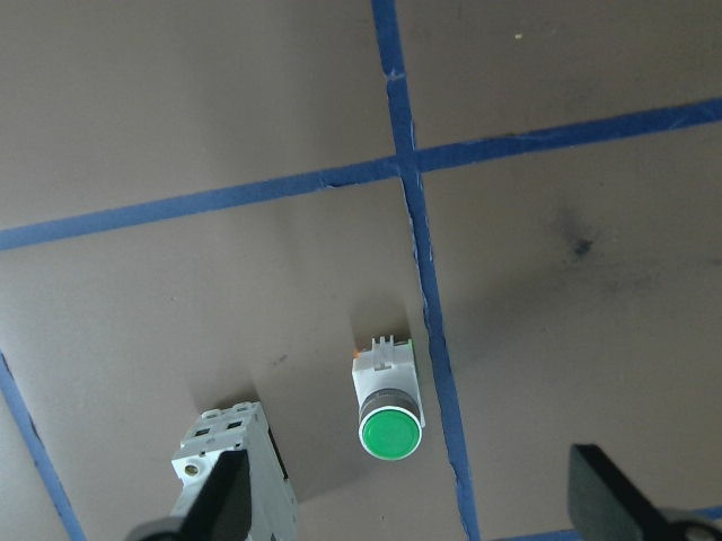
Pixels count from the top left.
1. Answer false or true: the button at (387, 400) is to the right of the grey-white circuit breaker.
True.
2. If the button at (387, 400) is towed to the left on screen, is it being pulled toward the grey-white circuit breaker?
Yes.
